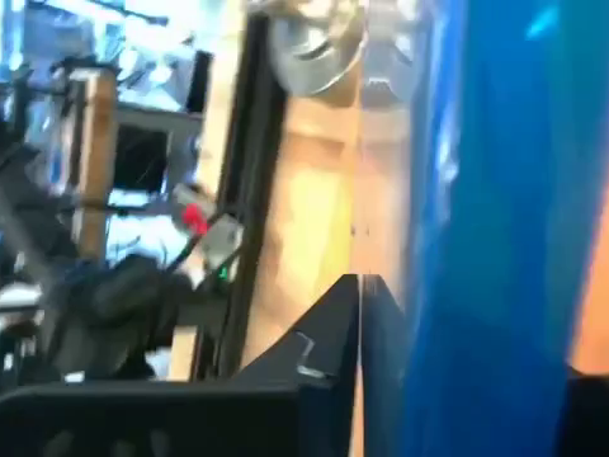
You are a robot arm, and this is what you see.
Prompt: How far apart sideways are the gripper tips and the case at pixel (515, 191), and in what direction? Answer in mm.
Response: Close to 7 millimeters right.

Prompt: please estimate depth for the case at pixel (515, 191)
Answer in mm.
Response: Roughly 44 millimeters from the viewpoint.

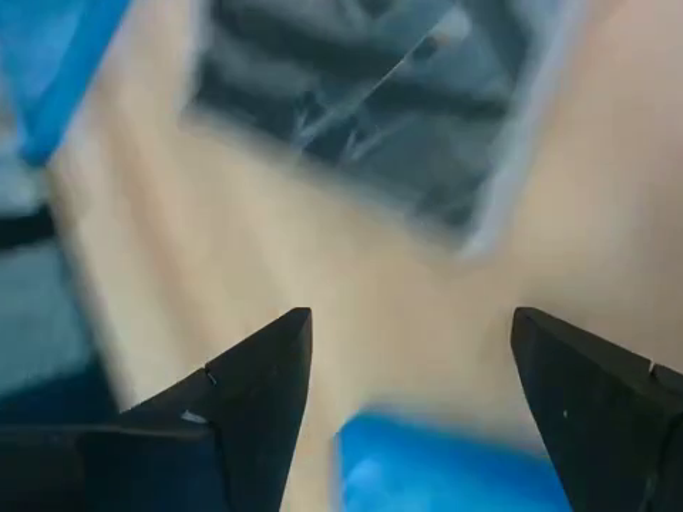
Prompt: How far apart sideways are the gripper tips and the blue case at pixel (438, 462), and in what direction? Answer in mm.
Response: Close to 5 millimeters right.

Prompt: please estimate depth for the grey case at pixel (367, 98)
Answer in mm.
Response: Roughly 131 millimeters from the viewpoint.

